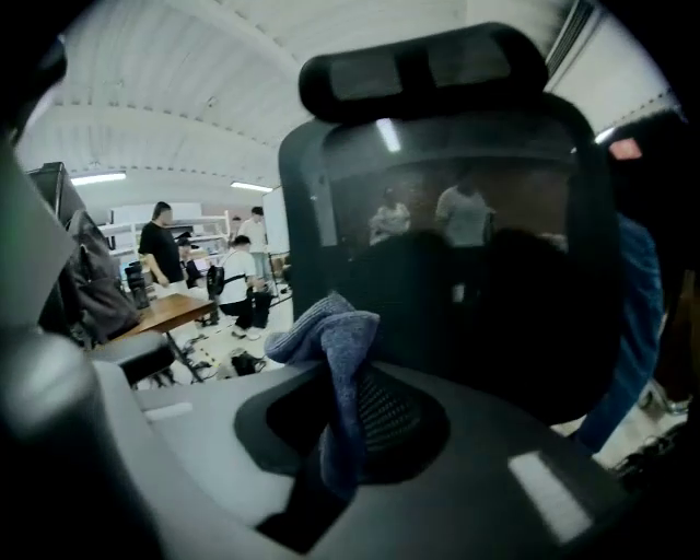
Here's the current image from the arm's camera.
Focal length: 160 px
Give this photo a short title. Office Chair in a Busy Workroom
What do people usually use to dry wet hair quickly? A hair dryer
distance from camera to the spot at (361, 398)? Round it. That's 0.09 meters.
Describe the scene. A fisheye view shows a dark office chair with a headrest up close, and a knitted blue-grey item in front of it. Behind it is a bright room with a ribbed white ceiling, shelves and a wooden table. Several people are standing or crouching in the background.
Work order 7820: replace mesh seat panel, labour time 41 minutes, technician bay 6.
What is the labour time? 41 minutes
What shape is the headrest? A wide, rounded bar
